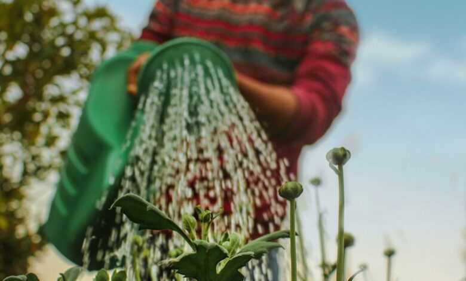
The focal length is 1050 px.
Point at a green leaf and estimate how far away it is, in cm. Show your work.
Location: (147, 215)
Edges: (116, 199), (195, 245)
Apparent span = √((195 - 116)² + (245 - 199)²) = 91 px
Real span ≈ 7.2 cm
Depth = focal length × real span / apparent span = 1050 × 7.2 / 91 = 83.1 cm
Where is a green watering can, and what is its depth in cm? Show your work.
Location: (110, 140)
Edges: (51, 242), (174, 39)
Apparent span = √((174 - 51)² + (242 - 39)²) = 237 px
Real span ≈ 37.0 cm
Depth = focal length × real span / apparent span = 1050 × 37.0 / 237 = 163.9 cm
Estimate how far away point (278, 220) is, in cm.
162.6
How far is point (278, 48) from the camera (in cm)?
181.1
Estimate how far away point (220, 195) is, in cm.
154.3
